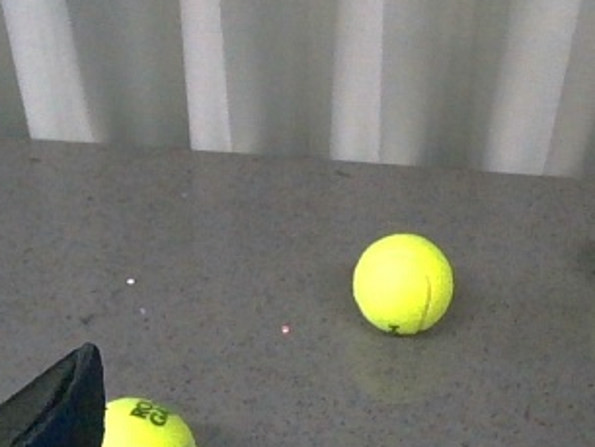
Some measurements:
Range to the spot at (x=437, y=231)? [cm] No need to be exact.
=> 64
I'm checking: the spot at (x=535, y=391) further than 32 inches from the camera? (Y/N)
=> N.
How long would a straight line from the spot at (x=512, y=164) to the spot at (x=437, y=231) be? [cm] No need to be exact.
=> 14
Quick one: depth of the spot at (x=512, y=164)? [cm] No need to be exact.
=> 73
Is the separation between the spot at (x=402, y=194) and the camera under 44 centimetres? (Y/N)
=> N.
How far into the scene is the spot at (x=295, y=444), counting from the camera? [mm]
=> 447
